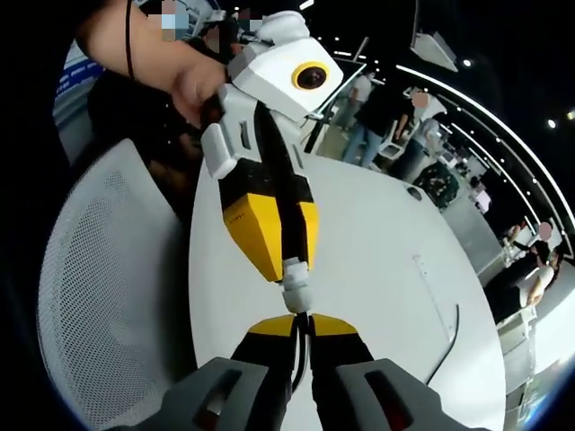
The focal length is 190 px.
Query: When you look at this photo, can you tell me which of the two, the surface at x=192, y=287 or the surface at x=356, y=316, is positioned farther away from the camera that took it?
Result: The surface at x=356, y=316.
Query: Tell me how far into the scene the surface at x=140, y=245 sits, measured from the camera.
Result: Roughly 221 millimeters.
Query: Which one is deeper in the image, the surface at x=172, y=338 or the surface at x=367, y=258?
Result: The surface at x=367, y=258.
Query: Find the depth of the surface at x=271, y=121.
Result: Roughly 133 millimeters.
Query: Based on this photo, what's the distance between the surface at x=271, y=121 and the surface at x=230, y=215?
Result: Roughly 86 millimeters.
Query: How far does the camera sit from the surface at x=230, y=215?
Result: Roughly 94 millimeters.
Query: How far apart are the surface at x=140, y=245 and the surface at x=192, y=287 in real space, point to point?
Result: Roughly 109 millimeters.
